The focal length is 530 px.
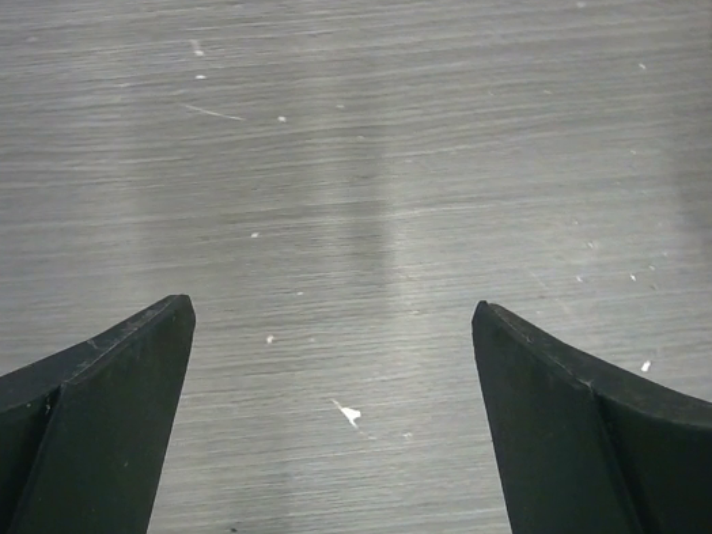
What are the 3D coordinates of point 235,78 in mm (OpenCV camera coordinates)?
(-73, -114, 316)

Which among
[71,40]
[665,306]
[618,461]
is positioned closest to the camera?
[618,461]

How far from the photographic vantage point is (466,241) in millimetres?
331

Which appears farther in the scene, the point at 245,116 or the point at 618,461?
the point at 245,116

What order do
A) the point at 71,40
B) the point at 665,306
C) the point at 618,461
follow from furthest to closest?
the point at 665,306
the point at 71,40
the point at 618,461

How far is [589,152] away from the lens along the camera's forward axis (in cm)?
33.0

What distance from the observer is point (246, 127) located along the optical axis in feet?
1.05

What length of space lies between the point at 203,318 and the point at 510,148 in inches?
8.51

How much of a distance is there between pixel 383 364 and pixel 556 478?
0.24 meters

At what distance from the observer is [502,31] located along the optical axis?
1.054 ft

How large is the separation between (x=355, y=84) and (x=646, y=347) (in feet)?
0.81

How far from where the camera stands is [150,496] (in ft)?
0.39

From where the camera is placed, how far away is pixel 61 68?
31.1cm

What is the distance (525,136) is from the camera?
0.33 m

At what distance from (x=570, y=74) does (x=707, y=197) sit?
0.381 feet

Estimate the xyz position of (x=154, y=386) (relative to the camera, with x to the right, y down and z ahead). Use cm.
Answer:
(-4.5, 2.7, 11.8)

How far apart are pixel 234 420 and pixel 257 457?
0.091 feet

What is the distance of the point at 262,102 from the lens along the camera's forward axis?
1.044 ft

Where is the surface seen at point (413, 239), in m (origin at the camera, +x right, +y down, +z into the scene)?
(0.035, -0.017, 0.330)

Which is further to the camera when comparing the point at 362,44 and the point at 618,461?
the point at 362,44

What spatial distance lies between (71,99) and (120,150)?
0.04 meters

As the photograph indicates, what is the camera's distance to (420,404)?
0.34 metres
